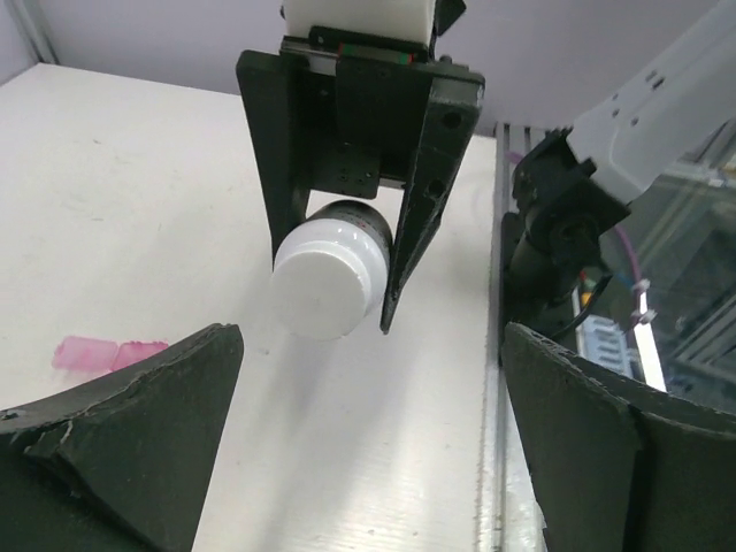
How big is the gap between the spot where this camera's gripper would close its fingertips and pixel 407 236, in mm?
77

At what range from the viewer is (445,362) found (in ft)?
1.269

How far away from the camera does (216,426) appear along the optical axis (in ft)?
0.427

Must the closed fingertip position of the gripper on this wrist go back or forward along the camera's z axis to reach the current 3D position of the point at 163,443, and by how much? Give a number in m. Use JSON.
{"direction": "back", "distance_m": 0.052}

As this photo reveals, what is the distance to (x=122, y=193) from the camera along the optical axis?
50.0cm

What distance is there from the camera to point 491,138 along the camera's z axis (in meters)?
0.624

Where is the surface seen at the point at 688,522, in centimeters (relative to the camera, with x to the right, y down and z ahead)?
(4.5, 3.4, 6.3)

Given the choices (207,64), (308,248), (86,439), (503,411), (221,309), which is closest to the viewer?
(86,439)

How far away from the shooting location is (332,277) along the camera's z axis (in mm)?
171

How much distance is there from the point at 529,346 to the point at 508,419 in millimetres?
261

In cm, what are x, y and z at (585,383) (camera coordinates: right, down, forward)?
(4.5, 2.1, 9.4)

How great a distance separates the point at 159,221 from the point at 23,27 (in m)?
0.484

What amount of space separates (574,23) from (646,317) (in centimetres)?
37.2

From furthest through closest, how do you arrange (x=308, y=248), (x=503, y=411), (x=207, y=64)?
1. (x=207, y=64)
2. (x=503, y=411)
3. (x=308, y=248)

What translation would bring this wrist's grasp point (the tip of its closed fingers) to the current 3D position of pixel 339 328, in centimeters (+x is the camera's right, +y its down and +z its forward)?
(-1.1, 0.1, 2.9)

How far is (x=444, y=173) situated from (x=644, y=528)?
15.4 cm

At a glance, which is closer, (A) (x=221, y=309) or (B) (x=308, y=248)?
(B) (x=308, y=248)

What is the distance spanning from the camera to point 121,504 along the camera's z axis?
0.081 metres

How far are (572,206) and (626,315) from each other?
0.550ft

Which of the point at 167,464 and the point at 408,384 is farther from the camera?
the point at 408,384

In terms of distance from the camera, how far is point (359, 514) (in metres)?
0.304

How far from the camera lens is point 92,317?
39.3cm

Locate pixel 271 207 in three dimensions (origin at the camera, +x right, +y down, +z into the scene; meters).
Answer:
(-0.046, -0.035, 0.215)

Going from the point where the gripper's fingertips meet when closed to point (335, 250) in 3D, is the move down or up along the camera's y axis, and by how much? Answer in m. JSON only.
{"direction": "up", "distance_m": 0.030}

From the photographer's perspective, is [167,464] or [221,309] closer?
[167,464]

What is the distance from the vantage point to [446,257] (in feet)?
1.536

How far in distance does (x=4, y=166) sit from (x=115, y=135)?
12.6 centimetres
